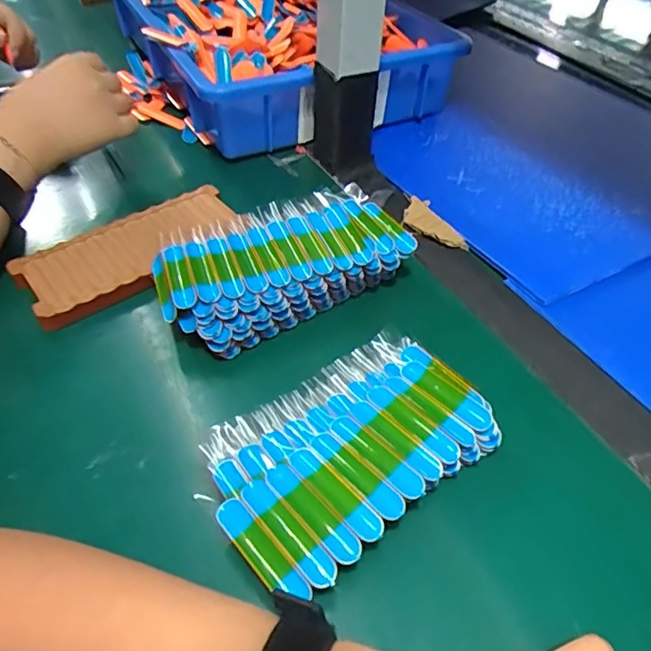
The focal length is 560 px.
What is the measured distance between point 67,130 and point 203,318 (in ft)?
0.829

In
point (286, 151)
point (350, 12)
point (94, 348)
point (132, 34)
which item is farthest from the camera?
point (132, 34)

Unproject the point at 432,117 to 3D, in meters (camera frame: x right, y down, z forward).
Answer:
(0.117, -0.226, 0.603)

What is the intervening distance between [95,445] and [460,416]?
8.44 inches

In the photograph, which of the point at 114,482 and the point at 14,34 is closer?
the point at 114,482

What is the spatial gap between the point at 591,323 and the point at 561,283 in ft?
0.128

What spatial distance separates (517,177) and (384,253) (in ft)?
0.684

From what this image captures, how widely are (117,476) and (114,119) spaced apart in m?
0.310

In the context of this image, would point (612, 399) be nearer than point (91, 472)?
No

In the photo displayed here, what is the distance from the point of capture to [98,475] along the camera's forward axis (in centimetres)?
31.6

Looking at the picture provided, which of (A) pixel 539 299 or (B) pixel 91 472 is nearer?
(B) pixel 91 472

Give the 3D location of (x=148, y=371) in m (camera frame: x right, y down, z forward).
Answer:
(-0.117, 0.030, 0.367)

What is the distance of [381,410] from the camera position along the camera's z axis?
32.1 centimetres

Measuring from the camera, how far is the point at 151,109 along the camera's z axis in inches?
23.73

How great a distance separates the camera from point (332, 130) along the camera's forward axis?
1.680ft

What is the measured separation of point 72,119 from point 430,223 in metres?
0.315

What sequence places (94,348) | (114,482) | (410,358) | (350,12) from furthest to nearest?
(350,12) → (94,348) → (410,358) → (114,482)

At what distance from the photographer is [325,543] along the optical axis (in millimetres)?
266

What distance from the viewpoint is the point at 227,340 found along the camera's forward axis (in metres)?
0.360

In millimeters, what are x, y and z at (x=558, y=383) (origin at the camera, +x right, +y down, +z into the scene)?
(151, 37, 361)

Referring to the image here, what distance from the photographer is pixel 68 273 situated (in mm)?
434

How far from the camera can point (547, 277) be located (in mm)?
426

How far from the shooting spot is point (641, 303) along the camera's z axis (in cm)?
41.4
